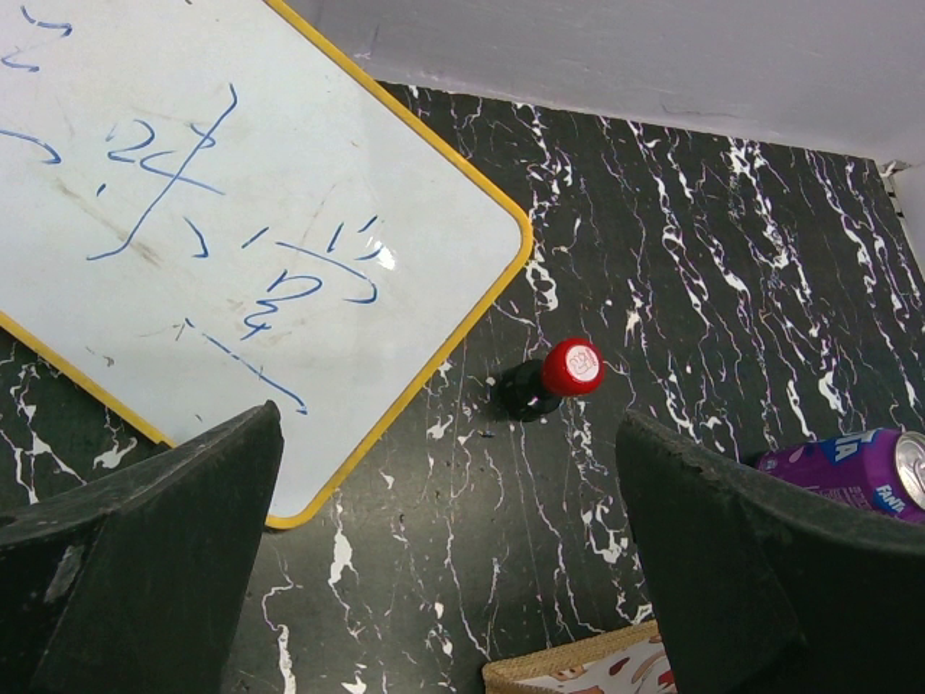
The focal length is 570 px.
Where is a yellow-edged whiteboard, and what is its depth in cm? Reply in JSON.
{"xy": [291, 217], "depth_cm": 27.8}
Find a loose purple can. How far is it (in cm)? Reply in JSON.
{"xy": [846, 469], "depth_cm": 38.8}
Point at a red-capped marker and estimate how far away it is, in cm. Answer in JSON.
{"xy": [557, 379], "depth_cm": 34.5}
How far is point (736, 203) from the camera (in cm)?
57.6
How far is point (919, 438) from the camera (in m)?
0.379
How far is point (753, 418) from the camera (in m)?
0.488
